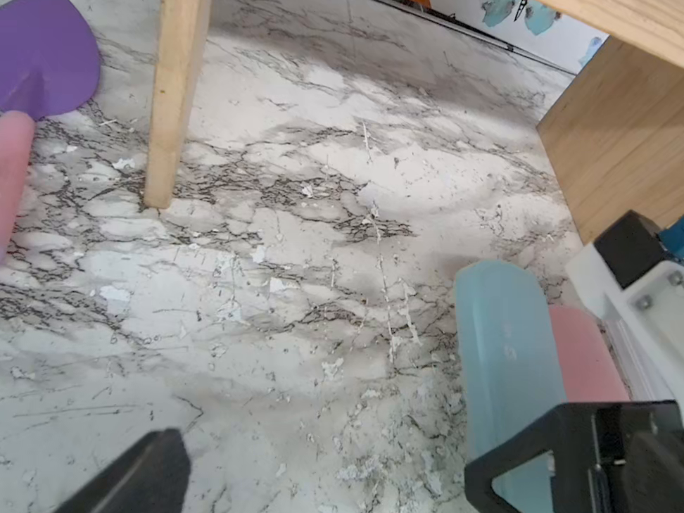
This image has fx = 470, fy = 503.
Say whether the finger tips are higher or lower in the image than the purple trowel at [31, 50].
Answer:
lower
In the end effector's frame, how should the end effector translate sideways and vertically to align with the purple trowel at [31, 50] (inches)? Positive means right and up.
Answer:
(-9.7, 0.9)
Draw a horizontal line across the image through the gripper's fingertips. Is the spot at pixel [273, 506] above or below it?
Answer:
below
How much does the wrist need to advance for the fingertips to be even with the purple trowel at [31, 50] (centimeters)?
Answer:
25.2
